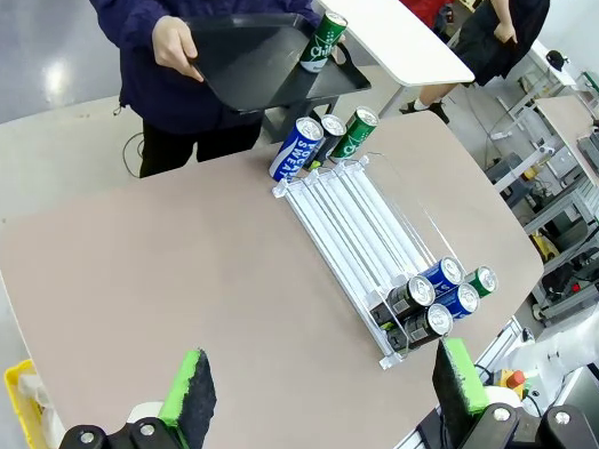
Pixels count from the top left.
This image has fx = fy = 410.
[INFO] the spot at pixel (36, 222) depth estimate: 54.1 cm
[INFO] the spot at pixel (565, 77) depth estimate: 270.9 cm
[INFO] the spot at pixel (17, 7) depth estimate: 184.9 cm
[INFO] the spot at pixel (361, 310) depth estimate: 70.1 cm
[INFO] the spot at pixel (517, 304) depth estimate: 92.3 cm
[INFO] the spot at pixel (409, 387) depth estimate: 67.3 cm
